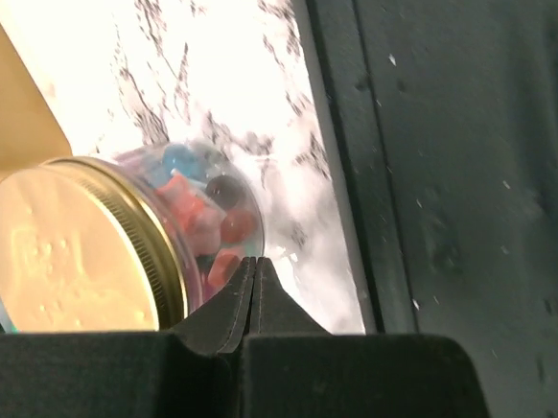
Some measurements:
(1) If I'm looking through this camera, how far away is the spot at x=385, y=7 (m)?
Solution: about 0.12 meters
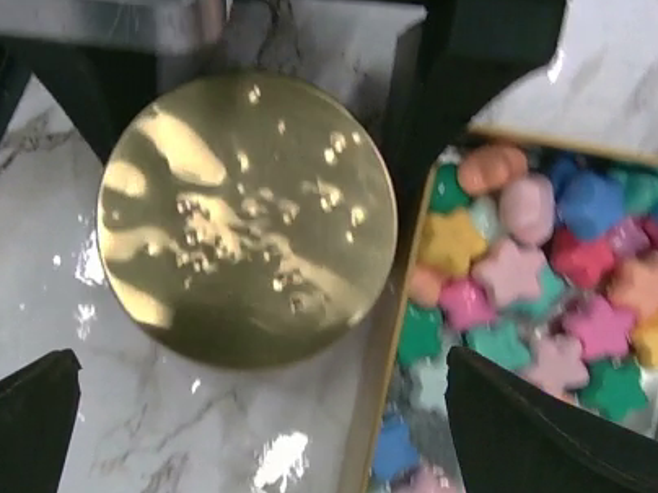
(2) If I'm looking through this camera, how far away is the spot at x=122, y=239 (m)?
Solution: about 0.17 meters
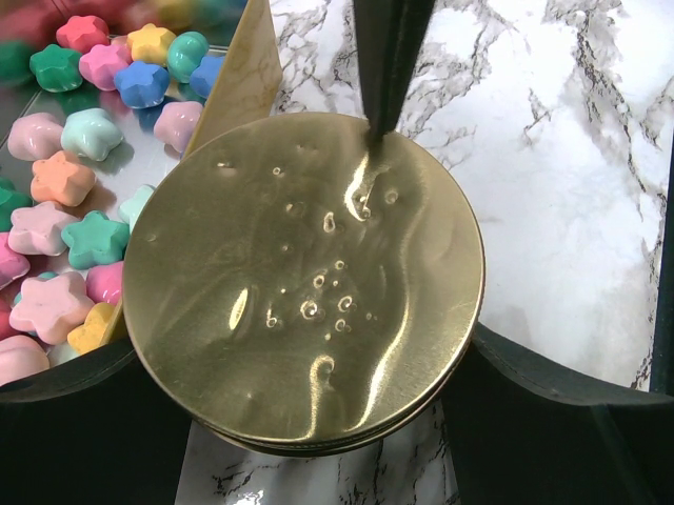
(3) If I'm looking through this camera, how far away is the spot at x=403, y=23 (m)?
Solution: about 0.07 meters
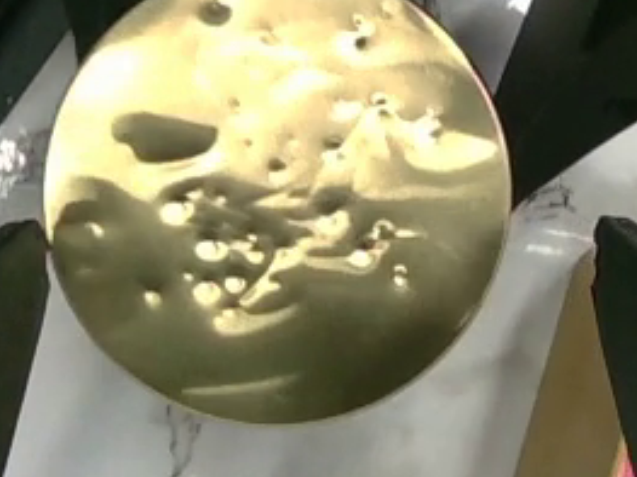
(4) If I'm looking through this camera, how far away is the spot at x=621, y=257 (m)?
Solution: about 0.13 meters
